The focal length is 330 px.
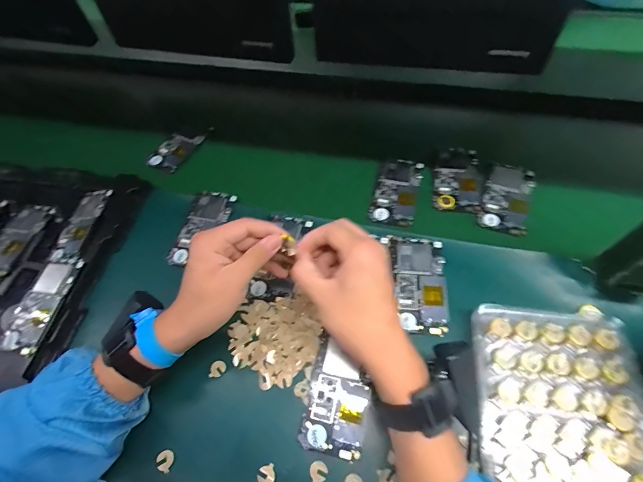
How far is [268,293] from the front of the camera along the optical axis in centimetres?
43.0

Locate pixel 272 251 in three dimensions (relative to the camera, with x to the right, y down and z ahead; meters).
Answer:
(-0.052, 0.011, 0.352)

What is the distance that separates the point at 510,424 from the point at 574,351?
0.105 m

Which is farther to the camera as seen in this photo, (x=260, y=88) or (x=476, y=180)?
(x=260, y=88)

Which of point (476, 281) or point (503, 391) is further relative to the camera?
point (476, 281)

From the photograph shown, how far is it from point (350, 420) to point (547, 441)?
0.598ft

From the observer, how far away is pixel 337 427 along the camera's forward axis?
34.8cm

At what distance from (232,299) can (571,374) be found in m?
0.341

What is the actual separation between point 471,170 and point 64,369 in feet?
1.858

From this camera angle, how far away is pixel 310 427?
1.154 feet

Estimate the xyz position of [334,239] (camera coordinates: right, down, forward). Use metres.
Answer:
(0.012, -0.002, 0.316)

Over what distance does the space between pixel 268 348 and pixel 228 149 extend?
34.3cm

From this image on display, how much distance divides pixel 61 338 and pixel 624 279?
0.649 meters

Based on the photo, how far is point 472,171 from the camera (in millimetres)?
513

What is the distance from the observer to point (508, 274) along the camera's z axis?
0.430 metres

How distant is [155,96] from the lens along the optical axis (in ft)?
2.783

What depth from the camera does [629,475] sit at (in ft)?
0.935

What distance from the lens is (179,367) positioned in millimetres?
396

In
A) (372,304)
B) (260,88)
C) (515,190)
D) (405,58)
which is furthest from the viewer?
(260,88)

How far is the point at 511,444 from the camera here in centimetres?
30.9

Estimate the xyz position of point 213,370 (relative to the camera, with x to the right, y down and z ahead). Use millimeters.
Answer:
(-126, 151, 390)

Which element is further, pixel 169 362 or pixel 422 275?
pixel 422 275

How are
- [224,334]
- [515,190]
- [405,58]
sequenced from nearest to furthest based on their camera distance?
[224,334], [515,190], [405,58]
